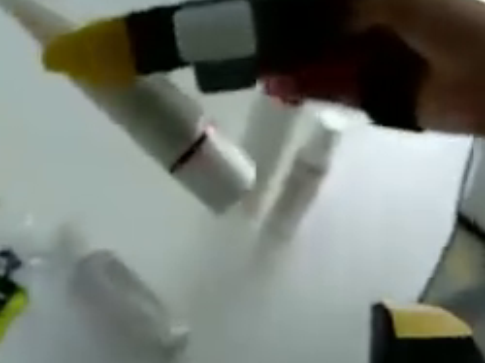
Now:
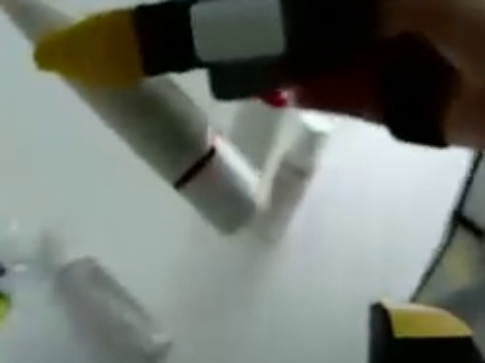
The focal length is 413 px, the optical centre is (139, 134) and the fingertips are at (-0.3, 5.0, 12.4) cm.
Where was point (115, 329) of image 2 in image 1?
[133, 320]
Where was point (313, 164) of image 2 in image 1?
[327, 162]
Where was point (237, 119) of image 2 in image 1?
[252, 117]
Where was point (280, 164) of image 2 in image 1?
[294, 161]
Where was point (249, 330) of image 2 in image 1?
[259, 329]
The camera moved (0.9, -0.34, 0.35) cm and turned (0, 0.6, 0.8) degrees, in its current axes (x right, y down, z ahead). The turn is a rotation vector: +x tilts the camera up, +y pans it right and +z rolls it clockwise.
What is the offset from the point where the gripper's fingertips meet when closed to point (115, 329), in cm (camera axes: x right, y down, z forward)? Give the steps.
Same point in image 1: (133, 320)
Lens distortion: too large to triangulate
Depth by eye ~ 23.0 cm
Right of the camera ~ -1.5 cm
Down from the camera ~ 11.8 cm
From the fingertips = (right, down, depth) - fingertips = (-1.5, 11.8, 23.0) - (-0.3, 5.0, 12.4) = (-1.2, 6.8, 10.6) cm
Between the fingers? no
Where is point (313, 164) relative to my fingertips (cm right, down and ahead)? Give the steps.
Same point in image 1: (327, 162)
Lens distortion: too large to triangulate
Depth by eye ~ 31.1 cm
Right of the camera ~ 14.0 cm
Down from the camera ~ 2.4 cm
From the fingertips = (right, down, depth) - fingertips = (14.0, 2.4, 31.1) - (-0.3, 5.0, 12.4) = (14.3, -2.6, 18.7) cm
Between the fingers? no
